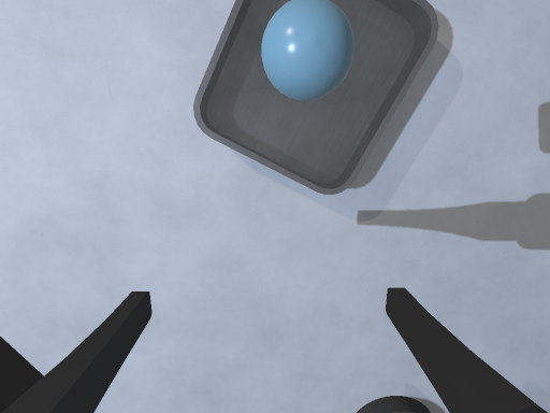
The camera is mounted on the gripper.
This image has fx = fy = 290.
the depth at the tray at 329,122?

about 0.220 metres

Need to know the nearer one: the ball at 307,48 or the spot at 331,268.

the ball at 307,48

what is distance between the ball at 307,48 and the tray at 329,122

about 0.071 metres

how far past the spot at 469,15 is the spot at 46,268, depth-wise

about 0.044 metres

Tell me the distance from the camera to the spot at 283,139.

about 0.222 metres

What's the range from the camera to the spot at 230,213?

about 0.240 metres

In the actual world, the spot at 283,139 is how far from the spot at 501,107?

about 0.168 metres

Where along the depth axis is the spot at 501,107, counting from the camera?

about 0.222 metres

